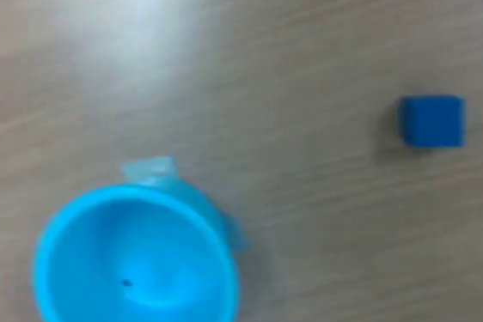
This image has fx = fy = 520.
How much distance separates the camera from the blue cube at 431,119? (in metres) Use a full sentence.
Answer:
The camera sees the blue cube at 431,119 at a depth of 0.276 m.
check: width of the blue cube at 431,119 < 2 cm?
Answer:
No.
